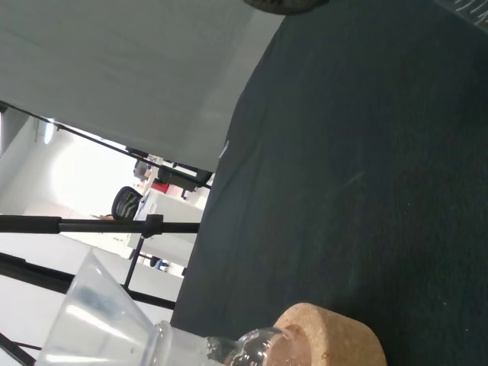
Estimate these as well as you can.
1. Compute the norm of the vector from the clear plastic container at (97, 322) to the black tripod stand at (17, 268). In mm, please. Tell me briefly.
Roughly 786 millimeters in a straight line.
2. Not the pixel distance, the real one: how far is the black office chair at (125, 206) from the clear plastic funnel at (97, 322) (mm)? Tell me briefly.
Somewhere around 3541 millimeters.
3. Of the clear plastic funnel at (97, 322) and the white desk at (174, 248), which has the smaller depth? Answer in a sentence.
The clear plastic funnel is nearer the lens.
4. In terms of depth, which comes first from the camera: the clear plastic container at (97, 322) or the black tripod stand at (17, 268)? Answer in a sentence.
I'd say the clear plastic container.
